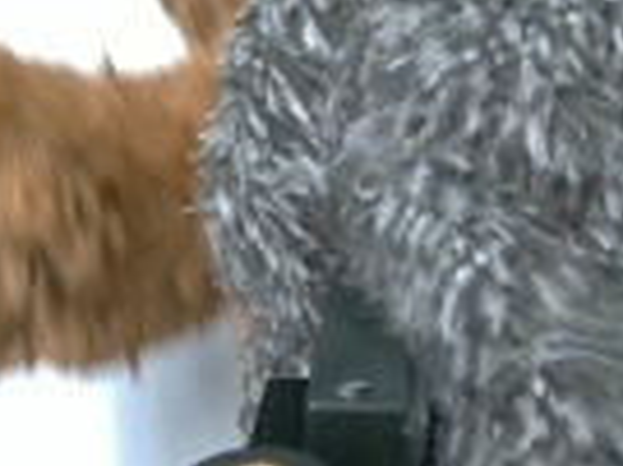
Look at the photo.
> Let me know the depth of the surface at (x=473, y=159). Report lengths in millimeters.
86 millimeters
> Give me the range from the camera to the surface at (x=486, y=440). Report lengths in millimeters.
71 millimeters
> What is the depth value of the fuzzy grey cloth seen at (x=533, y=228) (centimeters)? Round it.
8 centimeters
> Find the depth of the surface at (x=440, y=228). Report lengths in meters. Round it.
0.08 meters
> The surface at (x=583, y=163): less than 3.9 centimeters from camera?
no
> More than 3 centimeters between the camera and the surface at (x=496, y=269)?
yes
